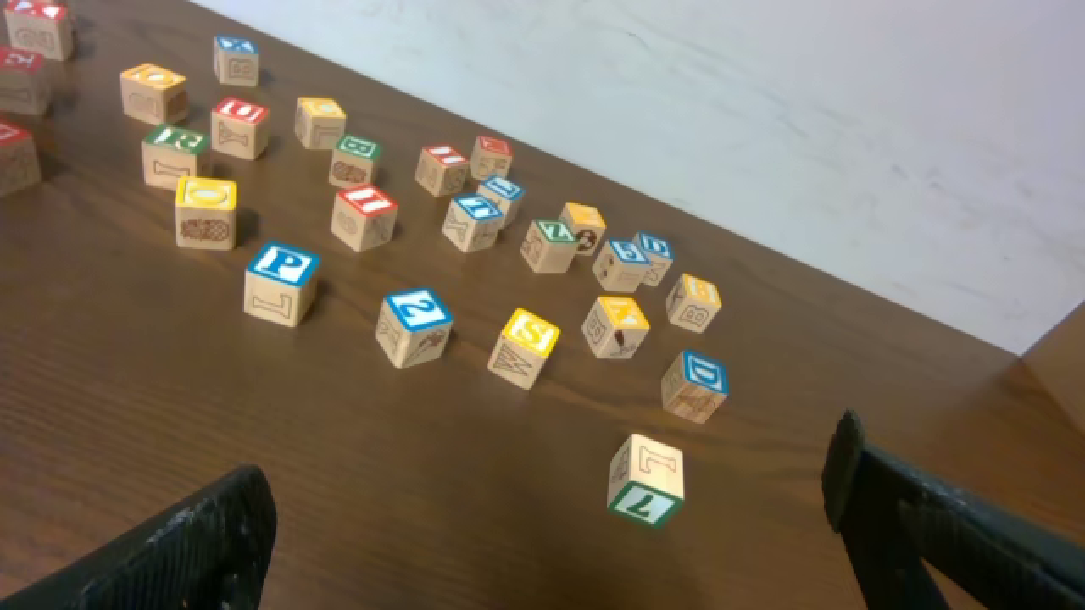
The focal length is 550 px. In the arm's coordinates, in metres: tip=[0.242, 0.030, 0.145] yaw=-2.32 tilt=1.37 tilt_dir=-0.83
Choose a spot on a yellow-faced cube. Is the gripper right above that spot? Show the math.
Yellow-faced cube: pixel (529, 336)
Going straight down, the gripper lands: below the image
Error right in the image ≈ 0.037 m
Error up in the image ≈ 0.189 m
Image right, in the arm's axes = (cos(yaw), sin(yaw)) = (cos(-2.32), sin(-2.32)) = (-0.681, -0.732)
Image up, in the arm's axes = (-sin(yaw), cos(yaw)) = (0.732, -0.681)
Move = error right * image right + error up * image up = 0.037 * (-0.681, -0.732) + 0.189 * (0.732, -0.681) = (0.113, -0.156) m
New position = tip + move = (0.242, 0.030) + (0.113, -0.156) = (0.355, -0.126) m
Length of the move = sqrt(0.113^2 + (-0.156)^2) = 0.193 m
Lined up (within 0.02 m)? 0.193 >= 0.02, so no
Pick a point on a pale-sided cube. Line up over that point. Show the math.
Pale-sided cube: pixel (416, 319)
Going straight down, the gripper lands: below the image
Error right in the image ≈ -0.028 m
Error up in the image ≈ 0.176 m
Image right, in the arm's axes = (cos(yaw), sin(yaw)) = (cos(-2.32), sin(-2.32)) = (-0.681, -0.732)
Image up, in the arm's axes = (-sin(yaw), cos(yaw)) = (0.732, -0.681)
Move = error right * image right + error up * image up = -0.028 * (-0.681, -0.732) + 0.176 * (0.732, -0.681) = (0.148, -0.099) m
New position = tip + move = (0.242, 0.030) + (0.148, -0.099) = (0.390, -0.069) m
Length of the move = sqrt(0.148^2 + (-0.099)^2) = 0.178 m
Lined up before the move (within 0.02 m)? 0.178 >= 0.02, so no
